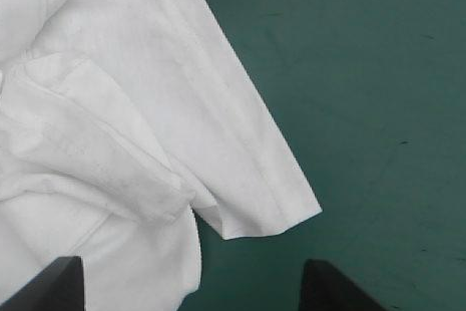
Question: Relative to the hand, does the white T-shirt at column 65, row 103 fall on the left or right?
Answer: Going by the photo, left.

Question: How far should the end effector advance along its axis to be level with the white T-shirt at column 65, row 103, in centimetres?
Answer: Approximately 15.4 centimetres.

